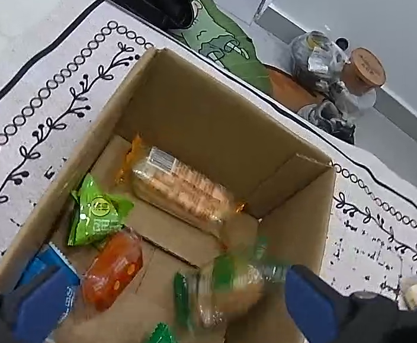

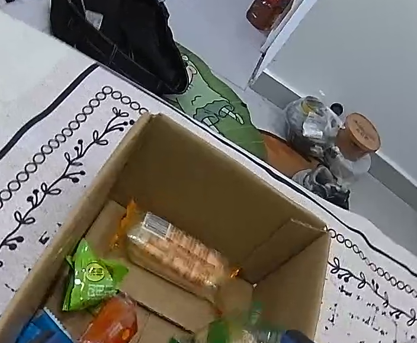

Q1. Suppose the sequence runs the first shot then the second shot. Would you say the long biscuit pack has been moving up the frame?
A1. No.

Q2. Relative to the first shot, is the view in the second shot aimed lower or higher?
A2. Higher.

